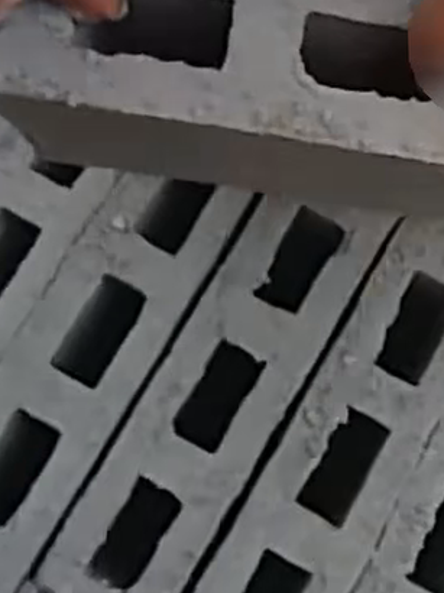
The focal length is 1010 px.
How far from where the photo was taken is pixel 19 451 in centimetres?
76.8

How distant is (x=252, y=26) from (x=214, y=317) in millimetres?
309

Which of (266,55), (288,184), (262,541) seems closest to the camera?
(266,55)

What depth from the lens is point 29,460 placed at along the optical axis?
2.520 ft

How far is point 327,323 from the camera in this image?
2.511ft

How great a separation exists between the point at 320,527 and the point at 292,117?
0.35 meters

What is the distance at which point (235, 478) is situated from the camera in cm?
75.7

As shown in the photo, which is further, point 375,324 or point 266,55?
point 375,324

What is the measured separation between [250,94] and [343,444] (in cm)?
33.3

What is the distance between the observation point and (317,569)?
0.74 metres

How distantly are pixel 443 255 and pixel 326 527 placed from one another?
8.62 inches

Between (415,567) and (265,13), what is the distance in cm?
43.4

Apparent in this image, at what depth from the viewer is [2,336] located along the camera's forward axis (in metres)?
0.78

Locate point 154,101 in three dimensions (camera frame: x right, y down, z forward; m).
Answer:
(-0.034, -0.098, 0.506)

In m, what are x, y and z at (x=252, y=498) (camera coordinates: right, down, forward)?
(0.023, 0.145, 0.754)

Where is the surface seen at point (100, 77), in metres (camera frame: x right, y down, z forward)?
(-0.061, -0.111, 0.509)

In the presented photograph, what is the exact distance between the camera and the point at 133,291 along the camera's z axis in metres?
0.78

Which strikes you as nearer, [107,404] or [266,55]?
[266,55]

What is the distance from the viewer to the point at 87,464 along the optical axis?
76.3cm

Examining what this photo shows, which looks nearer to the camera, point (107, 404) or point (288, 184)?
point (288, 184)

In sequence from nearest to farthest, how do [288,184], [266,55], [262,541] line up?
[266,55]
[288,184]
[262,541]

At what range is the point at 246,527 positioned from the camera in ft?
2.47
